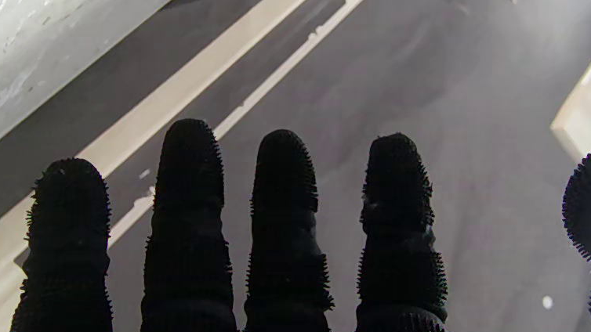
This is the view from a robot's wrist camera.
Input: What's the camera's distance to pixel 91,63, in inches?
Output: 19.1 in
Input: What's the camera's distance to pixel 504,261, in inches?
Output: 28.6 in
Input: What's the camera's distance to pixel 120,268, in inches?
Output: 19.2 in
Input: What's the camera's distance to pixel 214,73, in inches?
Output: 22.4 in
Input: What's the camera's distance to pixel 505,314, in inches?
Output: 27.9 in
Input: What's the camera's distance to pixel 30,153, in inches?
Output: 17.9 in
